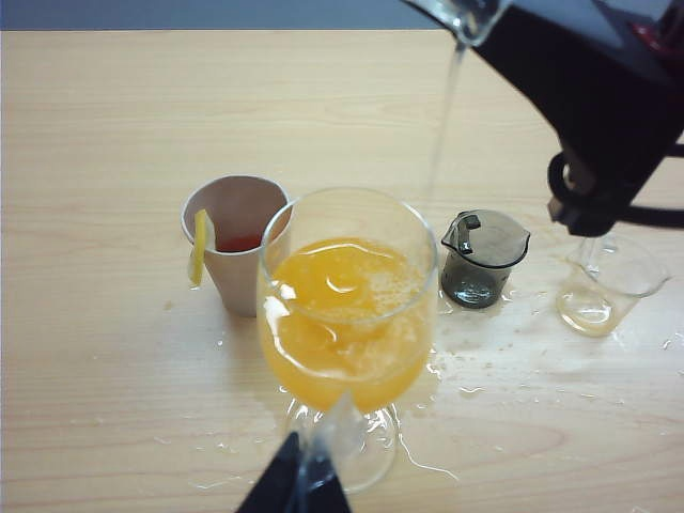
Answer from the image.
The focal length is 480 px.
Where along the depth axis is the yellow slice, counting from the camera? ~30.4 centimeters
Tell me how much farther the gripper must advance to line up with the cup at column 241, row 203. ~27.4 centimeters
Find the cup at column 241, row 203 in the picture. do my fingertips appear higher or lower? lower
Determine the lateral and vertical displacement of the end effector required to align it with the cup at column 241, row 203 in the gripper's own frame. left: 7.6 centimeters, down: 6.2 centimeters
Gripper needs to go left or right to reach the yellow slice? left
